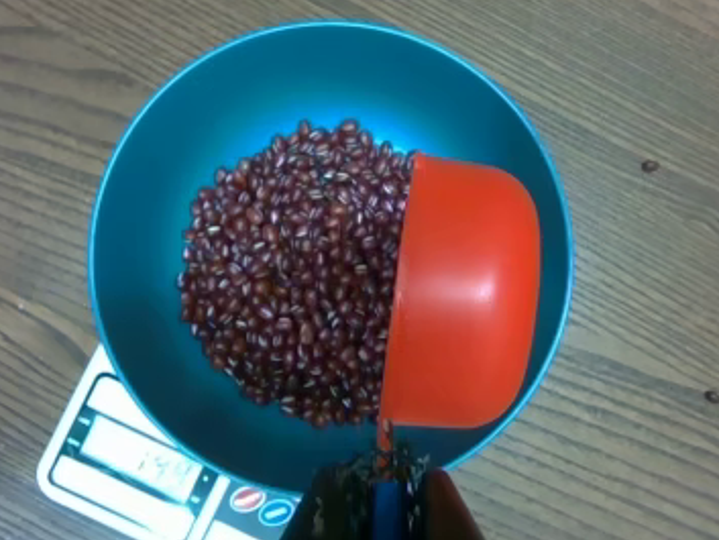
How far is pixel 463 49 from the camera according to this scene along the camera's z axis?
34.5 centimetres

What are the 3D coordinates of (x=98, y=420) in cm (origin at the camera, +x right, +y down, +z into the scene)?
(-11.4, 6.6, 30.0)

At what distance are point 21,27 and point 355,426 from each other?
10.03 inches

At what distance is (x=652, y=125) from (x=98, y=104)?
0.287 metres

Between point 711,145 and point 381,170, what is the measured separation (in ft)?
0.638

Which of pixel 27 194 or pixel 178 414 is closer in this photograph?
pixel 178 414

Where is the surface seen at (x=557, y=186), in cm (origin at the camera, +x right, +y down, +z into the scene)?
(7.0, -3.0, 23.0)

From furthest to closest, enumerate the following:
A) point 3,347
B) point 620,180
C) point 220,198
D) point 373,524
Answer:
point 620,180 → point 3,347 → point 220,198 → point 373,524

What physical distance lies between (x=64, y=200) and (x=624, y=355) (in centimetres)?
28.9

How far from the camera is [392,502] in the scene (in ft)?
0.264

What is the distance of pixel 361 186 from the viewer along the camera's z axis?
28.2 centimetres

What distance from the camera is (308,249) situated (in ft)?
0.899

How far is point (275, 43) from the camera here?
0.780ft

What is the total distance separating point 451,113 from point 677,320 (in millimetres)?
174

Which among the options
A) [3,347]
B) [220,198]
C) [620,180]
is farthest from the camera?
[620,180]

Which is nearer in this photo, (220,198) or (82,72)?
(220,198)

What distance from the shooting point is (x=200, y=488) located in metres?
0.300

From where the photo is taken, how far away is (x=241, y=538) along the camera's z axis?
300mm

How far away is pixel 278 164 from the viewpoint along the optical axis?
284mm

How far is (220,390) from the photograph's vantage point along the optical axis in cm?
26.9

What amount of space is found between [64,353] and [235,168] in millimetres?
124

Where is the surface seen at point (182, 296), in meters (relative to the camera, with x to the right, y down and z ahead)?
(-0.071, 0.011, 0.275)

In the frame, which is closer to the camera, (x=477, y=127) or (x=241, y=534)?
(x=477, y=127)
